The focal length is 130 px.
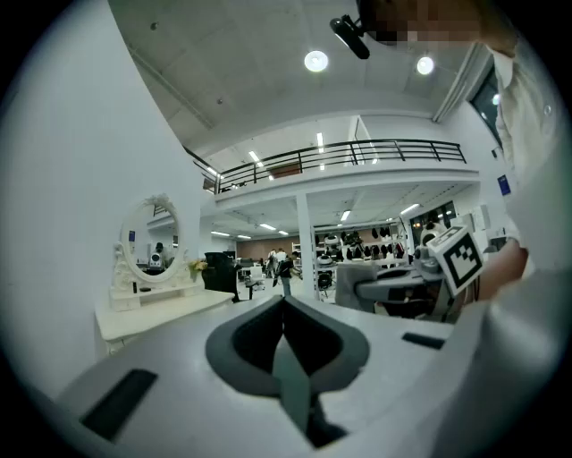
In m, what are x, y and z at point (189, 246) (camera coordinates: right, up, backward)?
(-0.927, -0.180, -1.144)

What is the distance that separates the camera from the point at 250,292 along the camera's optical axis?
1616 mm

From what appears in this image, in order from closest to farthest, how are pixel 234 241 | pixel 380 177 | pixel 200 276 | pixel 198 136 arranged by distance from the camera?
pixel 200 276, pixel 380 177, pixel 198 136, pixel 234 241

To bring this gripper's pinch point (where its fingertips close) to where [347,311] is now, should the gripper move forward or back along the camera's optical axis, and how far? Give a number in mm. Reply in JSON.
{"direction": "back", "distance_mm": 36}

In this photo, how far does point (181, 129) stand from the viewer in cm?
361.9

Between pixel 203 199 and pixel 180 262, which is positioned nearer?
pixel 180 262

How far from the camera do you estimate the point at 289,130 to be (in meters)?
4.137

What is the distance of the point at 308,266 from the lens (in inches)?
103.91

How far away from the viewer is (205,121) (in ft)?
11.778

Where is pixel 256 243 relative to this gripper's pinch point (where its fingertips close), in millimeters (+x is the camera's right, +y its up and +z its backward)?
(-1494, -772, -6797)

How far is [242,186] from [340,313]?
3779 mm

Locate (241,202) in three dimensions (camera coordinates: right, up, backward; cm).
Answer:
(-115.1, 67.1, -342.3)

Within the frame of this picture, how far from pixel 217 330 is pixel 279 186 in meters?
3.219

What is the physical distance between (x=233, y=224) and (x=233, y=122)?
12.458 ft

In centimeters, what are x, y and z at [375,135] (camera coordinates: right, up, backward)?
(261.9, 268.5, -301.4)

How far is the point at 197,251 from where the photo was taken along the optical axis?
1.230 metres

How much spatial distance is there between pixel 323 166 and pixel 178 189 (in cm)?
318.9

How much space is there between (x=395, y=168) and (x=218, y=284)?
384.5 cm

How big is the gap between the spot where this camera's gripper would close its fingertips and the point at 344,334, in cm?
6.1

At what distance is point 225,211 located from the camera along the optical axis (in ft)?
12.277

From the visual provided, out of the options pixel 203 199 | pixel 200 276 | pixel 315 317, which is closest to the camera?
pixel 315 317

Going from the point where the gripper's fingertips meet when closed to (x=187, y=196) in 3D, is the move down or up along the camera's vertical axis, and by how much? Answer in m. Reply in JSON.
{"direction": "up", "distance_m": 0.375}

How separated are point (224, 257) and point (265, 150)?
4839 mm

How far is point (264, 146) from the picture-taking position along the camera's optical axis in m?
4.675

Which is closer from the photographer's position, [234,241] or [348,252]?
[348,252]

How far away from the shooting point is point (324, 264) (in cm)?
272.9

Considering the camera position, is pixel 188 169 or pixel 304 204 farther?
pixel 304 204
